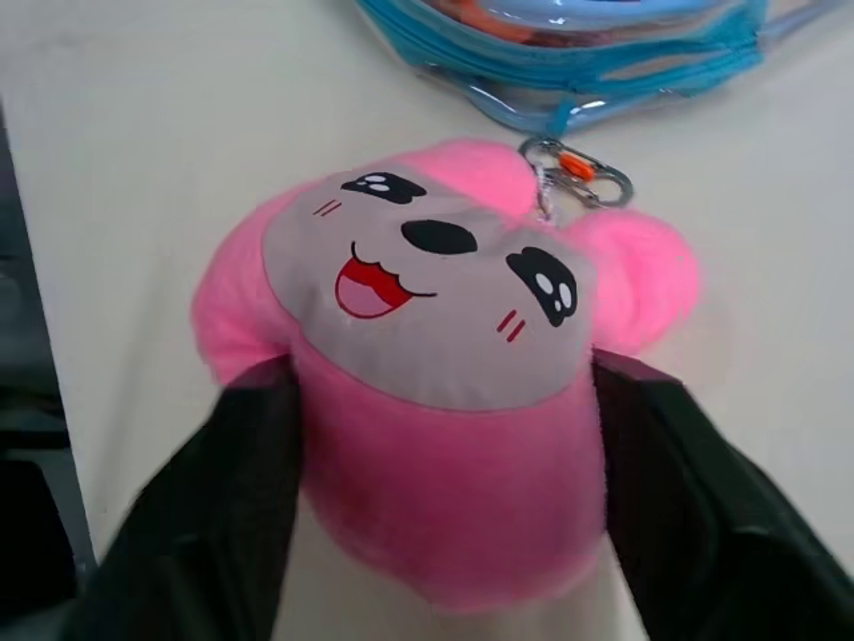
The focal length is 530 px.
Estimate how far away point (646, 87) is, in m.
0.150
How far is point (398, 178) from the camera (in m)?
0.105
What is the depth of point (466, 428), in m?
0.075
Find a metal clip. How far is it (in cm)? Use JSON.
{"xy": [577, 170], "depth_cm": 14.9}
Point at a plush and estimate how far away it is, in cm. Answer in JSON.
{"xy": [437, 317], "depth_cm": 7.8}
